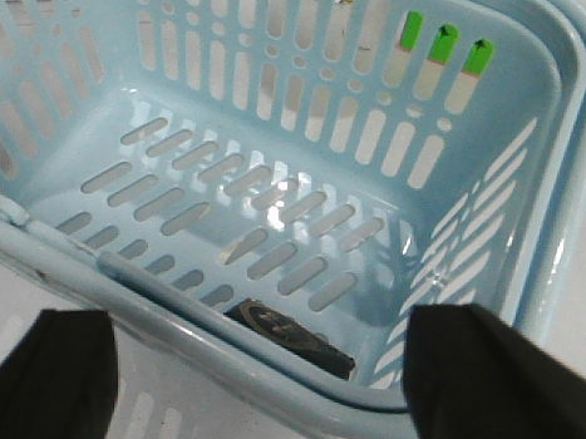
nearest pick (pixel (6, 64), pixel (101, 277)): Pixel (101, 277).
camera range to pixel (13, 414): 82 mm.
closer one (pixel (431, 282), pixel (24, 197)): Pixel (431, 282).
pixel (409, 235) behind pixel (354, 55) (depth): 71 mm.
